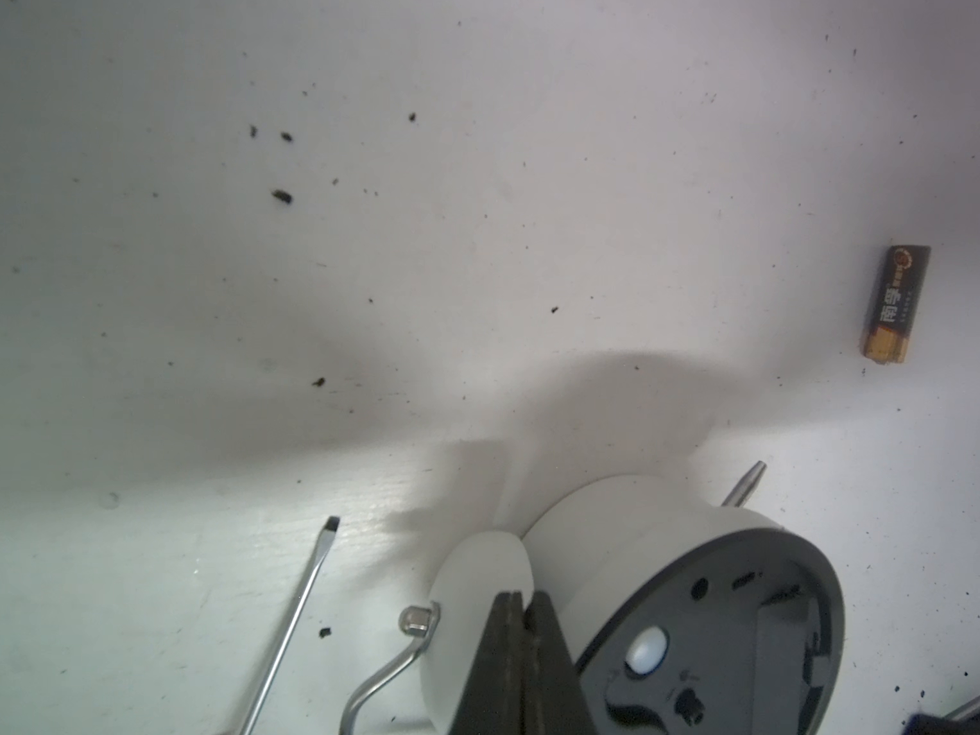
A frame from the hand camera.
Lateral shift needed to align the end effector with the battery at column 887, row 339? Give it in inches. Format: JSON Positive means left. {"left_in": -6.4}
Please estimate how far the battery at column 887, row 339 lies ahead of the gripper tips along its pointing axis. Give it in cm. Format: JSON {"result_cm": 11.7}
